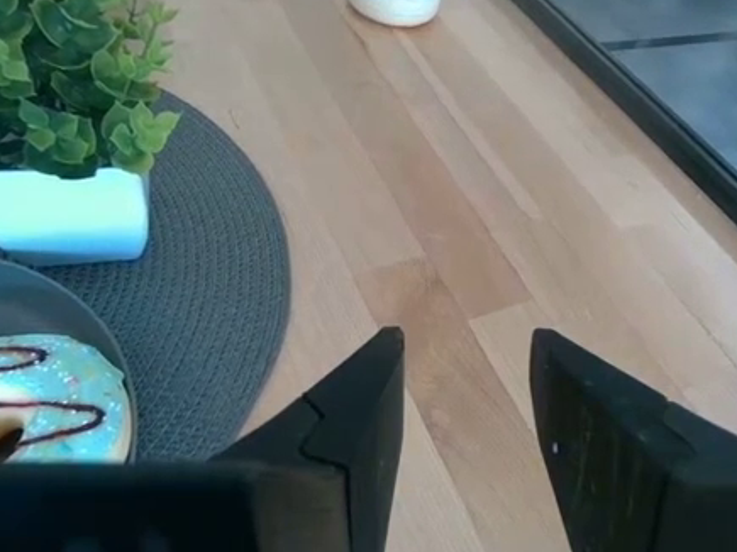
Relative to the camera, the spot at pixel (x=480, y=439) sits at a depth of 25 cm.
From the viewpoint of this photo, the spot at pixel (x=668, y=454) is 6 cm away.
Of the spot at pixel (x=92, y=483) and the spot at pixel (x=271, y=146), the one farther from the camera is the spot at pixel (x=271, y=146).
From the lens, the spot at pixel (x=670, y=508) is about 5 cm away.
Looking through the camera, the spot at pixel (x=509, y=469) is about 25 cm away.
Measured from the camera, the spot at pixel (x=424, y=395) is 26 cm away.
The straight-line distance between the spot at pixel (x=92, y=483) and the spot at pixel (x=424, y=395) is 23 cm.
